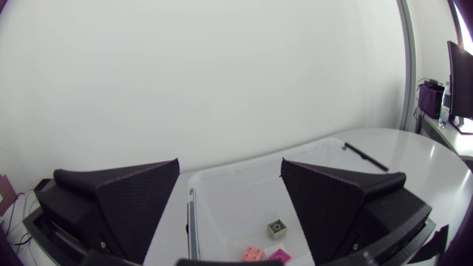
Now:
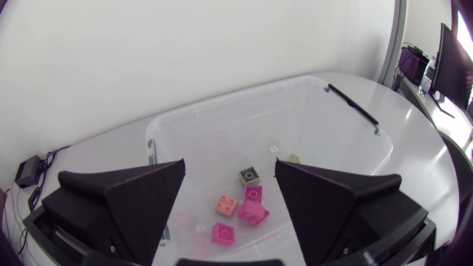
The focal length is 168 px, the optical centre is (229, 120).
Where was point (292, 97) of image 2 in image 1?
[314, 158]
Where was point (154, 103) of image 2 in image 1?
[189, 161]
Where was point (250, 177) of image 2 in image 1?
[278, 228]
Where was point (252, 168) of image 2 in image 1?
[279, 220]
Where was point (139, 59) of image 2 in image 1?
[179, 120]
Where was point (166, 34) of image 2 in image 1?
[205, 100]
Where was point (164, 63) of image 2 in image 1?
[202, 126]
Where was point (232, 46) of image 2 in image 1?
[262, 113]
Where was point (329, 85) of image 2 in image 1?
[346, 143]
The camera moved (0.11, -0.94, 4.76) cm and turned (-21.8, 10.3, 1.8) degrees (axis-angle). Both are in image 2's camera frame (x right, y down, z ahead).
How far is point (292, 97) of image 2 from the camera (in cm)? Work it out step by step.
Same point in image 1: (314, 158)
Lens distortion: too large to triangulate
Depth by eye ≈ 26.5 cm
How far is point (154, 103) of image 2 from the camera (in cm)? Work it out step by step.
Same point in image 1: (189, 161)
Lens distortion: too large to triangulate
Depth by eye ≈ 49.0 cm
